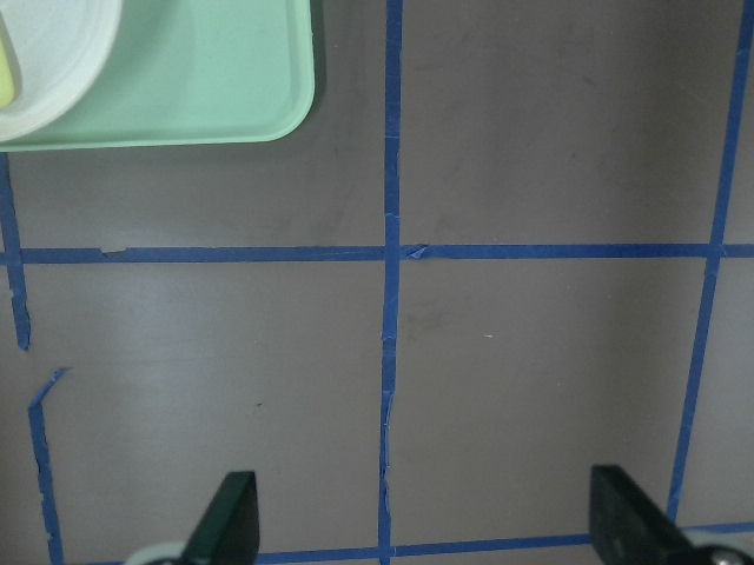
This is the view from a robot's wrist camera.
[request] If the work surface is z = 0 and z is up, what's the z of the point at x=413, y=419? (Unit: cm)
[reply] 0.0
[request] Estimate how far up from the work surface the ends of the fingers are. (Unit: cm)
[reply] 22.6
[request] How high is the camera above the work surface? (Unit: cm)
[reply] 36.5
